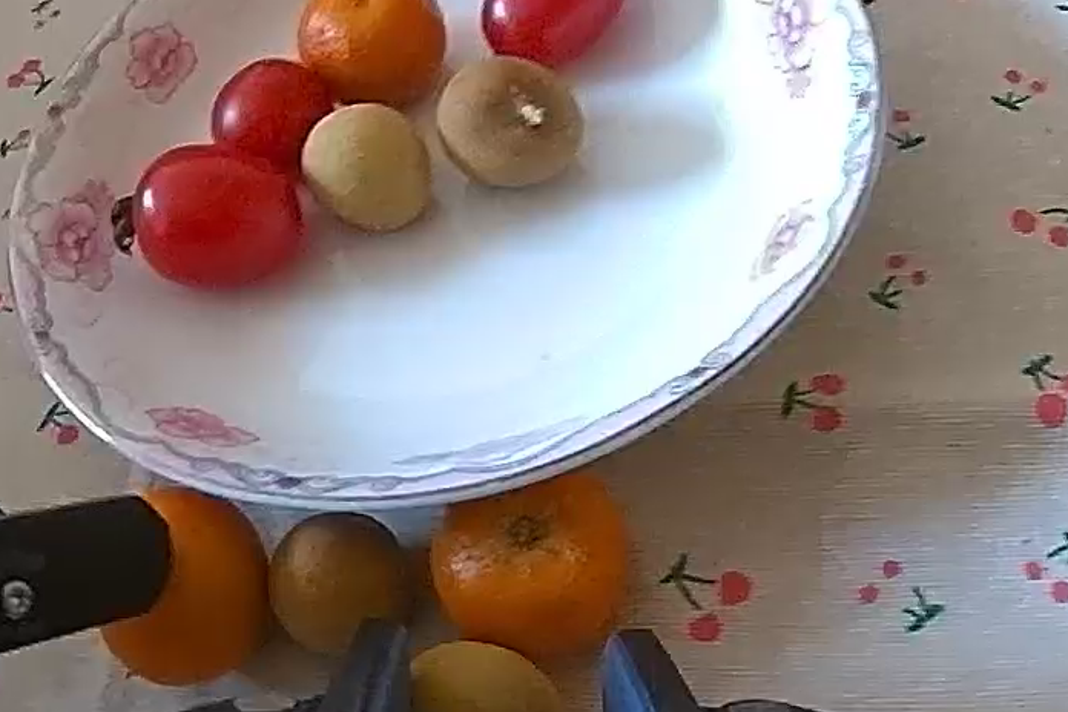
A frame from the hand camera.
Between the pale tan fruit at column 362, row 163 and the white floral plate at column 499, row 342, the distance is 4.6 cm.
The physical width of the brown round fruit at column 507, row 121 comes out to 2.9 cm.
Edge to edge, the pale tan fruit at column 362, row 163 spans 2.6 cm.
